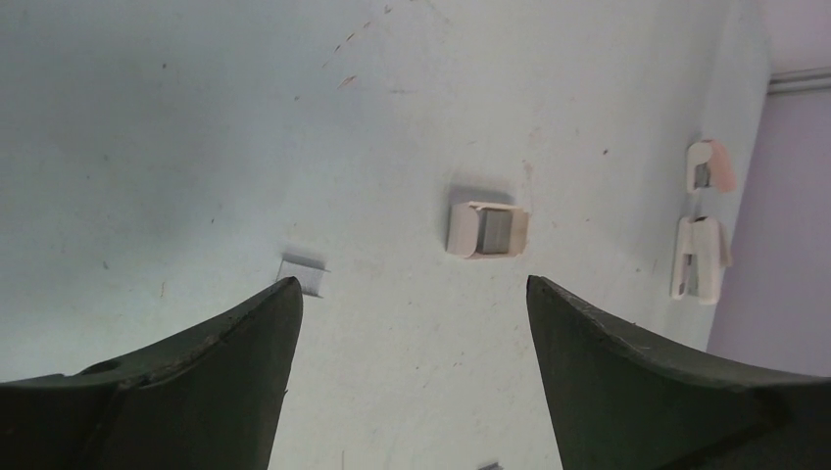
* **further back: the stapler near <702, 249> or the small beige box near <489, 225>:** The stapler.
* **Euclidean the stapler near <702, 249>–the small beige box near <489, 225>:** 15.0 inches.
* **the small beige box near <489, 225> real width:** 1.4 inches.
